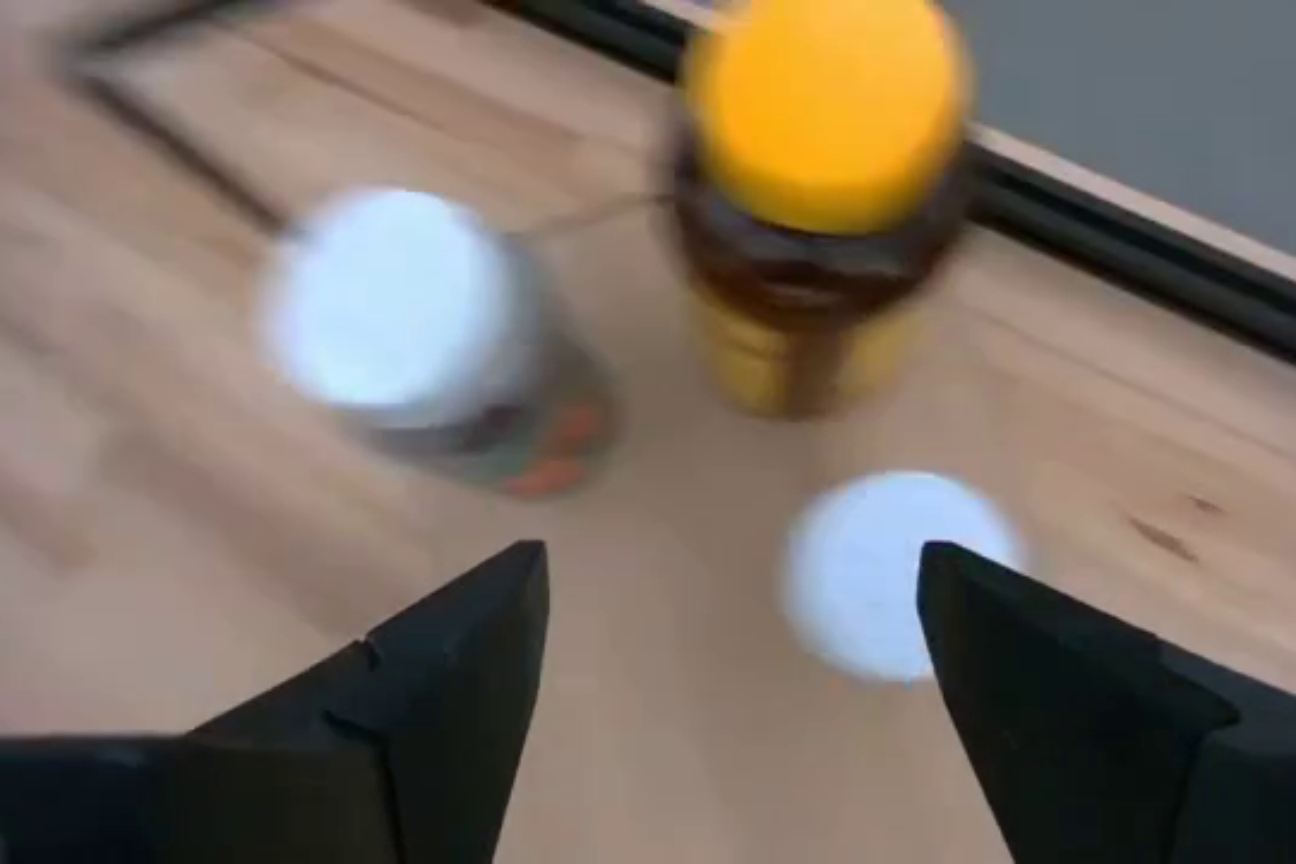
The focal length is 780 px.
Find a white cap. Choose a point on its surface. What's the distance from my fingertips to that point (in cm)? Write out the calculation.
Where the fingertips would meet: at (742, 572), depth ~ 10.9 cm
White cap: at (394, 308), depth ~ 16.3 cm
Ahead = object depth - fingertip depth = 16.3 - 10.9 = 5.4 cm
Right of the fingertips ~ -6.8 cm
Down from the fingertips ~ -4.6 cm
Straight-line distance = sqrt(ahead**2 + right**2 + down**2) = sqrt(5.4**2 + (-6.8)**2 + (-4.6)**2) = 9.8 cm
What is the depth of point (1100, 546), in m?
0.288
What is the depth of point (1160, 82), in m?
0.317
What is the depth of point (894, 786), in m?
0.239
